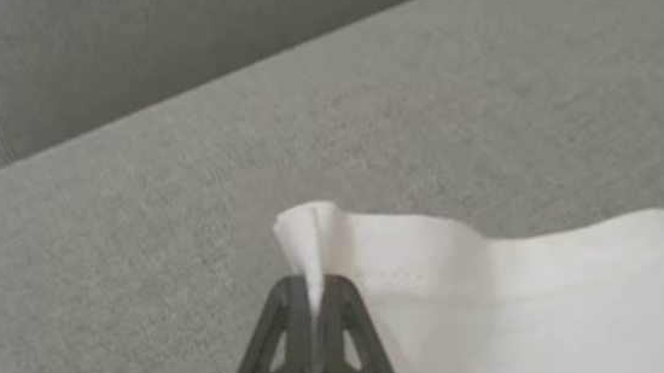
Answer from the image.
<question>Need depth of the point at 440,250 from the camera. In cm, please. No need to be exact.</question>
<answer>15 centimetres</answer>
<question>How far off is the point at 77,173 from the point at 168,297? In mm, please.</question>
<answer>55 millimetres</answer>
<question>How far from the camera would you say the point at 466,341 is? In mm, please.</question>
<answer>137 millimetres</answer>
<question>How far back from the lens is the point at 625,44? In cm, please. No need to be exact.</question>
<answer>20 centimetres</answer>
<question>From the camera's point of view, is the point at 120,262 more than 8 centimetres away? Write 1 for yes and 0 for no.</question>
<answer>1</answer>
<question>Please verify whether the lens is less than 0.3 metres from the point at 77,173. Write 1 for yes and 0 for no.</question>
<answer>1</answer>
